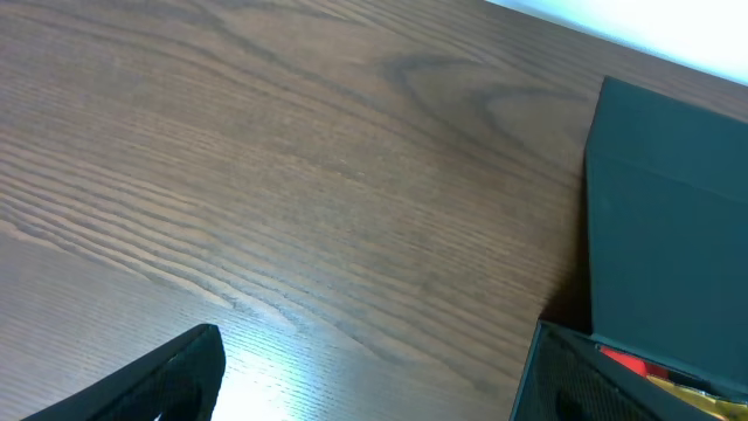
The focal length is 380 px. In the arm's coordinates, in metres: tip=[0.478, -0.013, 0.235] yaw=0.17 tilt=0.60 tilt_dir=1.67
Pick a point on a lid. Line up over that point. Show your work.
Lid: at (666, 146)
Spot straight below the gripper: (360, 287)
Error right in the image ≈ 0.289 m
Error up in the image ≈ 0.135 m
Image right, in the arm's axes = (cos(yaw), sin(yaw)) = (cos(0.17), sin(0.17)) = (0.986, 0.169)
Image up, in the arm's axes = (-sin(yaw), cos(yaw)) = (-0.169, 0.986)
Move = error right × image right + error up × image up = 0.289 × (0.986, 0.169) + 0.135 × (-0.169, 0.986) = (0.262, 0.182) m
New position = tip + move = (0.478, -0.013) + (0.262, 0.182) = (0.740, 0.169) m
Length of the move = √(0.262² + 0.182²) = 0.319 m
Lined up to begin with (within 0.02 m)? 0.319 ≥ 0.02, so no
